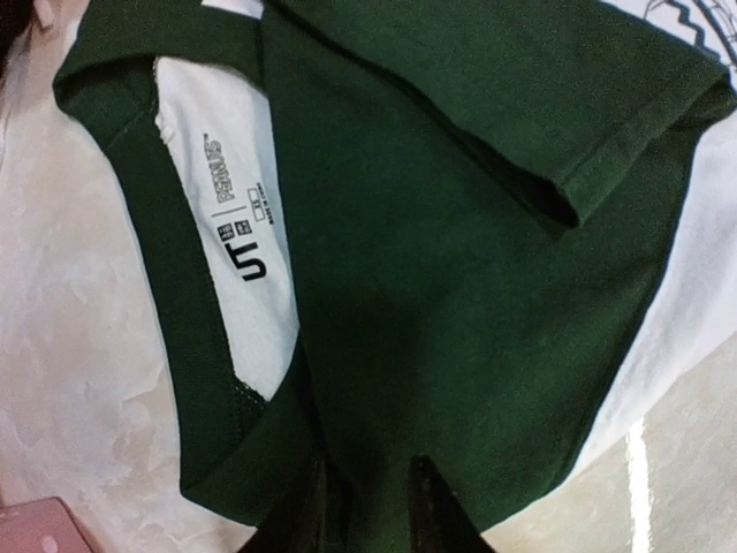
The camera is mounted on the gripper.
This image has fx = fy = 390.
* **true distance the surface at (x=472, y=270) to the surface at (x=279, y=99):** 8.8 cm.
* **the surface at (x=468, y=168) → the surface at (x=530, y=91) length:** 3.5 cm.
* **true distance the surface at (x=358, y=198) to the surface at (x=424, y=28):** 6.7 cm.
